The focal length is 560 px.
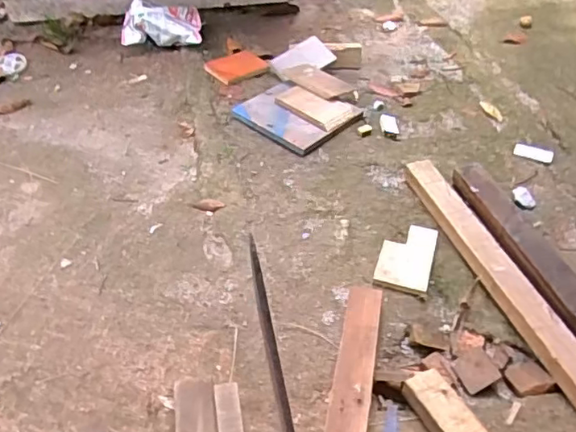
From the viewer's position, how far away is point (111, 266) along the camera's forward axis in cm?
110.7

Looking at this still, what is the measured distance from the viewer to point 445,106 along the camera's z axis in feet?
4.97

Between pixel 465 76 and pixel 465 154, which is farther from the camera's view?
pixel 465 76

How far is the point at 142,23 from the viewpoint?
1662 millimetres

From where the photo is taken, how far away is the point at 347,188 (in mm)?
1285

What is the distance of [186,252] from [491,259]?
1.951ft

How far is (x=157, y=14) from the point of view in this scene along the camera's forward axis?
1.66 metres

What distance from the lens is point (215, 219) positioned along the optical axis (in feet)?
3.94

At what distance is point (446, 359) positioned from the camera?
0.99 m

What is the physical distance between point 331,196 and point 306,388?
46.7 centimetres

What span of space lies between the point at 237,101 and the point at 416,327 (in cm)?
80.2

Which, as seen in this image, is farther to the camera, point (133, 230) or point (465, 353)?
point (133, 230)

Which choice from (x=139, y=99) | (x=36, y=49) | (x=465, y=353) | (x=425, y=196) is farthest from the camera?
(x=36, y=49)

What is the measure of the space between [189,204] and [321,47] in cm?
68.1

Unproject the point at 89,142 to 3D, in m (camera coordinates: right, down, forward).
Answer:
(-0.511, -0.190, 1.418)

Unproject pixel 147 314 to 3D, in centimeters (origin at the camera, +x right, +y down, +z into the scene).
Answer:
(-25.9, 18.2, 102.1)

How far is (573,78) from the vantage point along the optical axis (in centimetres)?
160.1

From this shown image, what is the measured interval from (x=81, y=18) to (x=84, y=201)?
0.84 m

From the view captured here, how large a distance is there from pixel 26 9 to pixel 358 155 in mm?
1224

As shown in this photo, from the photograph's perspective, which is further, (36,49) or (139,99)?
(36,49)

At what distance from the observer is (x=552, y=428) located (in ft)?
2.92

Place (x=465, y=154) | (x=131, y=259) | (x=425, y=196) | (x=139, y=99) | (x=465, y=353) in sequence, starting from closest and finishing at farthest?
(x=465, y=353), (x=131, y=259), (x=425, y=196), (x=465, y=154), (x=139, y=99)

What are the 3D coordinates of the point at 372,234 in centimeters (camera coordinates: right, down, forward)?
(17.7, 4.0, 118.6)
